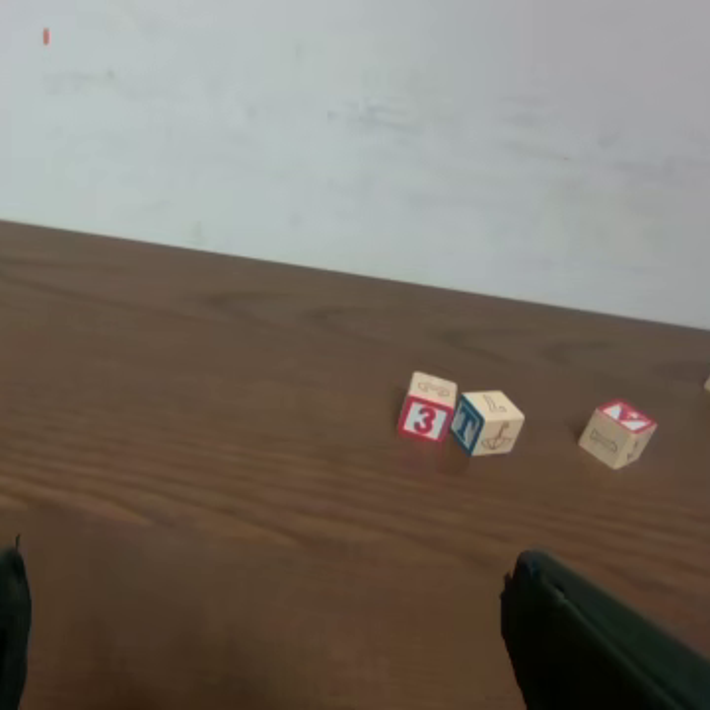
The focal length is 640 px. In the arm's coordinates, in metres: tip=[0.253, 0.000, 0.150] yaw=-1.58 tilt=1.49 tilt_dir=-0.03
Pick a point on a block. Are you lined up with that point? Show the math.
Block: at (490, 417)
Where the gripper would land if lowered vertically: below the picture
Offset right in the picture: about 0.159 m
Offset up in the picture: about 0.249 m
Picture right, in the arm's axes = (cos(yaw), sin(yaw)) = (cos(-1.58), sin(-1.58)) = (-0.009, -1.000)
Picture up, in the arm's axes = (-sin(yaw), cos(yaw)) = (1.000, -0.009)
Move = offset right * picture right + offset up * picture up = 0.159 * (-0.009, -1.000) + 0.249 * (1.000, -0.009) = (0.248, -0.161) m
Target = tip + move = (0.253, 0.000) + (0.248, -0.161) = (0.501, -0.161) m
Length of the move = sqrt(0.248^2 + (-0.161)^2) = 0.296 m
Lined up (within 0.02 m)? 0.296 >= 0.02, so no
